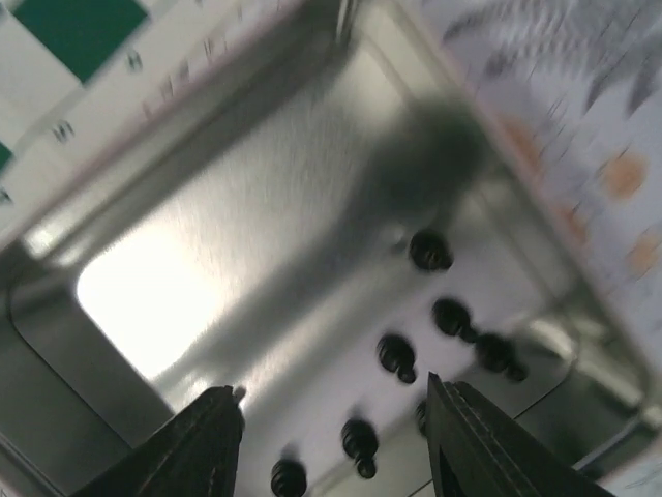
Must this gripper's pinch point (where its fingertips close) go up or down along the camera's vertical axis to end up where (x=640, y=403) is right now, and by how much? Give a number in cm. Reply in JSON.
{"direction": "down", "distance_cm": 2.0}

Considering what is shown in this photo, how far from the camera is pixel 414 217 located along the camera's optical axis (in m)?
0.183

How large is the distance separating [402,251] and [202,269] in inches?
3.25

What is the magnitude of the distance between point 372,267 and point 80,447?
0.432ft

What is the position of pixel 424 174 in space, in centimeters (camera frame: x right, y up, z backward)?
(3.8, 3.0, -18.1)

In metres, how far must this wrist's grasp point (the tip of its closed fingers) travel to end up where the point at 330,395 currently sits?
0.102

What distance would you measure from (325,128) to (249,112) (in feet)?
0.099

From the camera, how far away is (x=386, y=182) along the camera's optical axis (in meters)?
0.180

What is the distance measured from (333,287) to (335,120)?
0.067 meters

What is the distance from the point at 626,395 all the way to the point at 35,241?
0.769 ft

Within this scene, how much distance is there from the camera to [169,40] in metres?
0.167

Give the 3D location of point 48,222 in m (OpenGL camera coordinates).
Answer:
(-0.112, 0.010, -0.174)

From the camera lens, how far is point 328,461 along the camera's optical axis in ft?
0.648

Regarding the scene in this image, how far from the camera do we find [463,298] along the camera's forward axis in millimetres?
189

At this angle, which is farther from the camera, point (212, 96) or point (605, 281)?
point (605, 281)

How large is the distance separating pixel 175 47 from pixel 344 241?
0.324ft

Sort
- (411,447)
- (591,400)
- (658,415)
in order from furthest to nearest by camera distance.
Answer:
(411,447), (591,400), (658,415)

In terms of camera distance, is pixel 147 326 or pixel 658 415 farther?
pixel 147 326

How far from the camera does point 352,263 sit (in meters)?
0.184

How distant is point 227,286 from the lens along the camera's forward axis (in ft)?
0.598

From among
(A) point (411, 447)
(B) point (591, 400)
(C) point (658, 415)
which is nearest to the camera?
(C) point (658, 415)

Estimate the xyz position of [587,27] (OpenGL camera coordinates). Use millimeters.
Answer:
(103, 89, -177)

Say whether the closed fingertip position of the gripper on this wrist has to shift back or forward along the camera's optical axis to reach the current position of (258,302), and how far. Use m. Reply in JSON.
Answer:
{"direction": "forward", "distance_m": 0.089}

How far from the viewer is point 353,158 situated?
178 mm

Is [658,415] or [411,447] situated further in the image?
[411,447]

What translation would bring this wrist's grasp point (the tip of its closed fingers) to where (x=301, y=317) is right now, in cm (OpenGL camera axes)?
(-1.5, 0.6, -9.1)

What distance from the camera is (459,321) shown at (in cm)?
18.1
